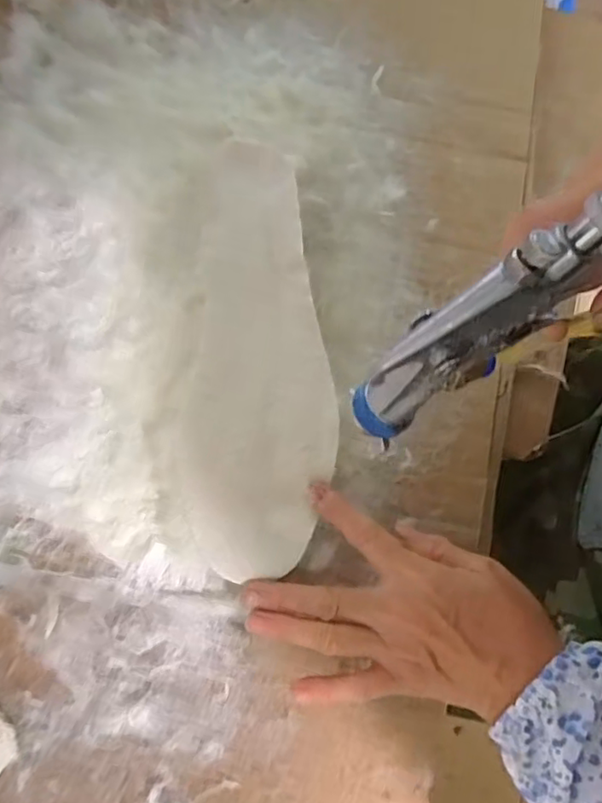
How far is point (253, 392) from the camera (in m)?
0.382
